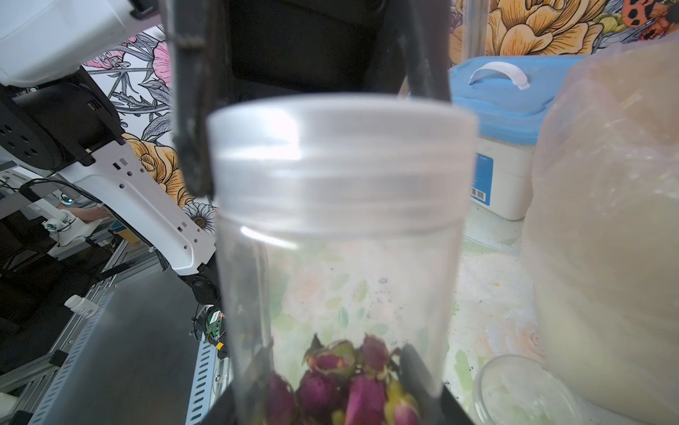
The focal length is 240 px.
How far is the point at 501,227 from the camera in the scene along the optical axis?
432 mm

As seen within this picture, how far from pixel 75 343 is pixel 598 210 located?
37.30 inches

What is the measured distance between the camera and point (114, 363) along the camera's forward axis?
1.636ft

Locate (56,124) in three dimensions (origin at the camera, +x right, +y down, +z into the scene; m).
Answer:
(-0.283, -0.094, 0.243)

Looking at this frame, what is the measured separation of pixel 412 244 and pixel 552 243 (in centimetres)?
15.4

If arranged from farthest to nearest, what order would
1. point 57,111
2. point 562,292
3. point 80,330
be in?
point 80,330 → point 57,111 → point 562,292

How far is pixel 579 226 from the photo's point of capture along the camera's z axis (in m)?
0.137

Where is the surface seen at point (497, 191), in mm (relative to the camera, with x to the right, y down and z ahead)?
(293, -51, 423)

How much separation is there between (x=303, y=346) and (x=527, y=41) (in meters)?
0.750

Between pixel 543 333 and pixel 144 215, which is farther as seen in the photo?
pixel 144 215

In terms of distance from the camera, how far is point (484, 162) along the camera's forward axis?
416 mm

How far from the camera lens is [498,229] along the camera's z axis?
429mm

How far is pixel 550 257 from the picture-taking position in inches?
6.15

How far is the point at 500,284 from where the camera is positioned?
0.365 metres

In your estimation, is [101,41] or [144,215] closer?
[101,41]

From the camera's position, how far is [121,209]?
0.991 feet

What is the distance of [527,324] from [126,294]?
0.899 m
